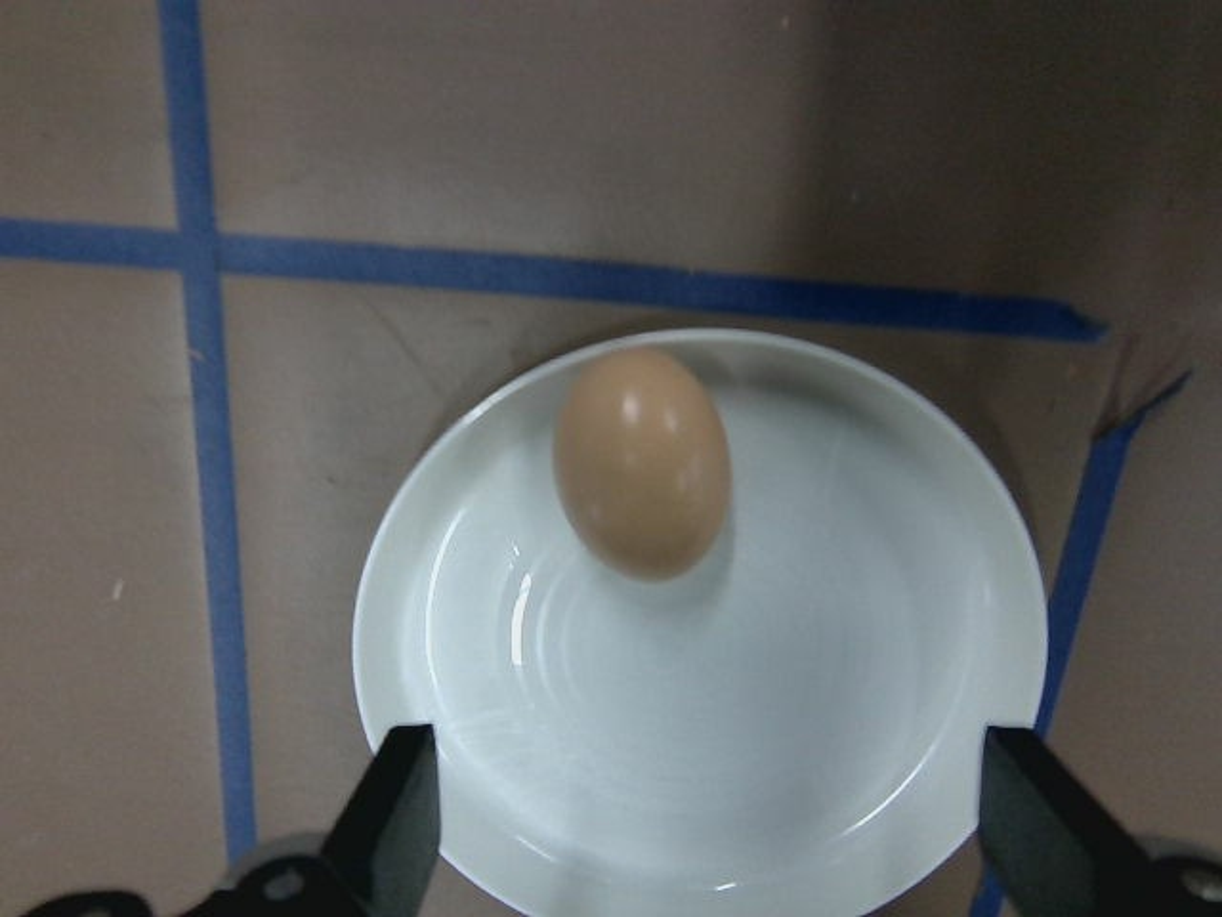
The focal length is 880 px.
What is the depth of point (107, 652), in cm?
25.7
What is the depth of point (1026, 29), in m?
0.199
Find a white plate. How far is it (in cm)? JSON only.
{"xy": [917, 726], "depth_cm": 25.1}
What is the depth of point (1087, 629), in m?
0.247
